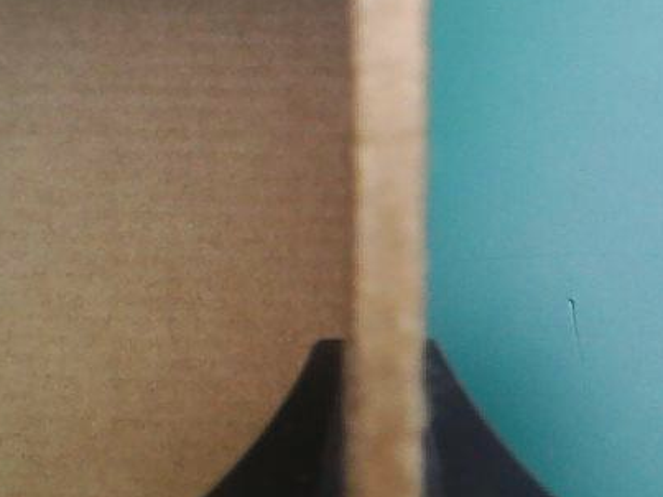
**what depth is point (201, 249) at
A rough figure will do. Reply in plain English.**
It's roughly 16 centimetres from the lens.

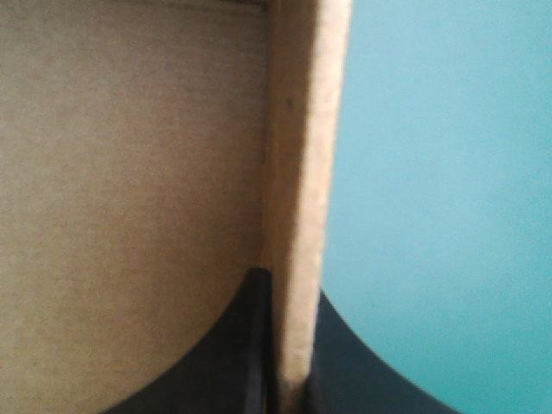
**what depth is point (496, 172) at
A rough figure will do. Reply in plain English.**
It's roughly 26 centimetres from the lens.

